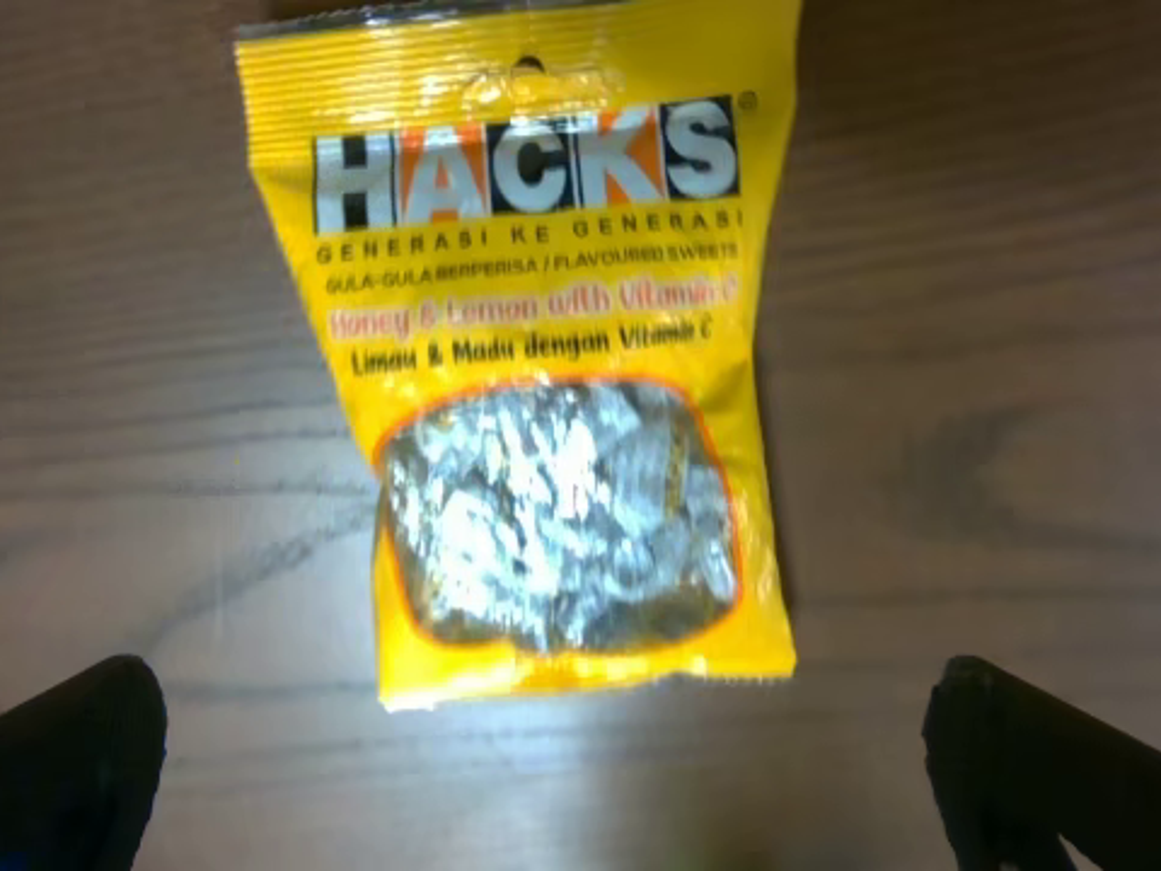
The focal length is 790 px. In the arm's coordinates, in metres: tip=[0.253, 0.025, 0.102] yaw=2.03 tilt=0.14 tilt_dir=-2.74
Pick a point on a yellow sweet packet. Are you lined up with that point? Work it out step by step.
Yellow sweet packet: pixel (518, 153)
Going straight down, the gripper lands at: (540, 489)
Gap right in the picture: about -0.004 m
Gap up in the picture: about 0.069 m
Picture right, in the arm's axes = (cos(yaw), sin(yaw)) = (cos(2.03), sin(2.03)) = (-0.443, 0.896)
Picture up, in the arm's axes = (-sin(yaw), cos(yaw)) = (-0.896, -0.443)
Move = gap right * picture right + gap up * picture up = -0.004 * (-0.443, 0.896) + 0.069 * (-0.896, -0.443) = (-0.060, -0.034) m
Target = tip + move = (0.253, 0.025) + (-0.060, -0.034) = (0.193, -0.009) m
Distance to move = sqrt((-0.060)^2 + (-0.034)^2) = 0.069 m
Lined up (within 0.02 m)? 0.069 >= 0.02, so no
